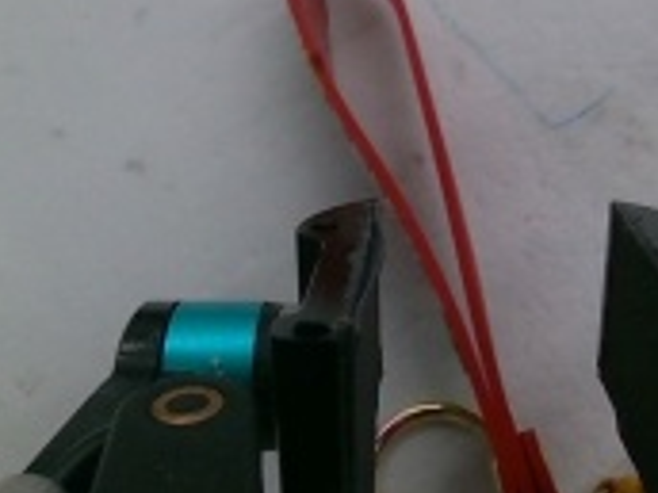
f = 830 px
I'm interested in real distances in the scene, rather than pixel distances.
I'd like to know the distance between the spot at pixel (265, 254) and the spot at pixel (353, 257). 5.6 cm
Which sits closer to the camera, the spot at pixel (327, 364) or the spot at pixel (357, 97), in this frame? the spot at pixel (327, 364)
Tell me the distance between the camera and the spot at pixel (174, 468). 6.3 cm
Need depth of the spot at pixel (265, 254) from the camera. 14.1 cm
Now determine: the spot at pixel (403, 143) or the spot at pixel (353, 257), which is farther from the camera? the spot at pixel (403, 143)
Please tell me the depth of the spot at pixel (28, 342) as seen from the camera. 14.2 cm
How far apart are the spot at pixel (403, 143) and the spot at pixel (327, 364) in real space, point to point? 7.7 cm
